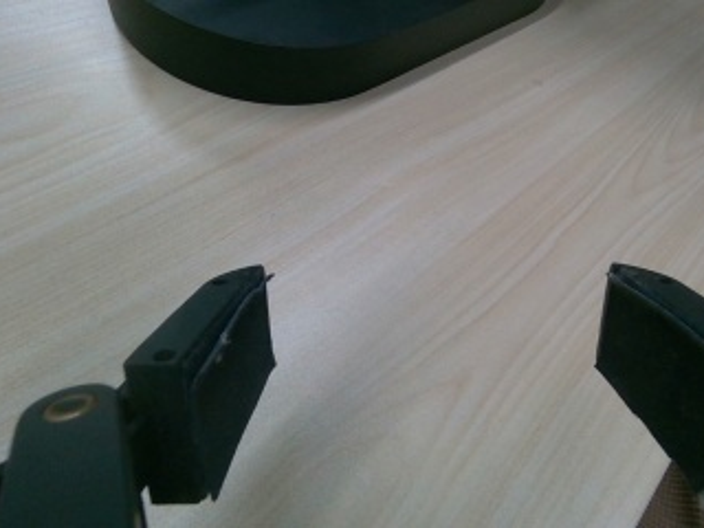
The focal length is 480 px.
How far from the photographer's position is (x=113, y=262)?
16.4cm

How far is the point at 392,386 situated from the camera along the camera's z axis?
156 millimetres

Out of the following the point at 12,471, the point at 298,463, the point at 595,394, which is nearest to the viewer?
the point at 12,471

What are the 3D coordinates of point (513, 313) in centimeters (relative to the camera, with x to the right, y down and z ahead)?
(6.2, 1.9, 17.7)

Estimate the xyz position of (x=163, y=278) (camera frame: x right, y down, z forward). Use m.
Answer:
(-0.062, 0.005, 0.164)

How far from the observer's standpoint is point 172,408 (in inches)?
2.69

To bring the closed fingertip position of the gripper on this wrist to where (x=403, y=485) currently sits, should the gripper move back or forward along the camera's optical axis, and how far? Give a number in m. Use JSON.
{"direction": "forward", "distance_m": 0.028}

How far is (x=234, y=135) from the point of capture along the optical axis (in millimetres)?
201

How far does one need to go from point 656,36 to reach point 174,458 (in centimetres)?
38.5

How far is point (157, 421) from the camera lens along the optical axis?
6.9cm

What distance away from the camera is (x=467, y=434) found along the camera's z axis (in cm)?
15.1

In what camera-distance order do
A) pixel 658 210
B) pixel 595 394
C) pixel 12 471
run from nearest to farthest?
pixel 12 471, pixel 595 394, pixel 658 210

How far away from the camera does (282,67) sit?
19.7cm

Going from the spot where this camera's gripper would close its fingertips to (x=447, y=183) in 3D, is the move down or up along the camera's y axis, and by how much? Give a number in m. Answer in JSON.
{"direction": "up", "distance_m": 0.043}

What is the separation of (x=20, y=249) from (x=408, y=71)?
0.18 metres

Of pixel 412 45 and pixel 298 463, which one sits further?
pixel 412 45

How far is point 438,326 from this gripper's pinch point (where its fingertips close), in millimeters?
61

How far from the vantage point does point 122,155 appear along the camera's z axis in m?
0.19

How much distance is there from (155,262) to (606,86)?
260 mm

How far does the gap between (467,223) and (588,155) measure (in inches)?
3.52

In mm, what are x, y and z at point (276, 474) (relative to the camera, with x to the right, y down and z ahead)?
(-21, 60, 137)

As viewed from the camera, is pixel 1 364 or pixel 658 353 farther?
pixel 1 364

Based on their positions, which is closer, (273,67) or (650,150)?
(273,67)

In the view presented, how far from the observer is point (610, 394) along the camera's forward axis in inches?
6.50

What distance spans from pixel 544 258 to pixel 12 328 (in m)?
0.19

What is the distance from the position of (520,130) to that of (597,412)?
5.51 inches

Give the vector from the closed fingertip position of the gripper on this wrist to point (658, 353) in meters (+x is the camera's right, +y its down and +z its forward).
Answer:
(0.033, 0.008, -0.036)
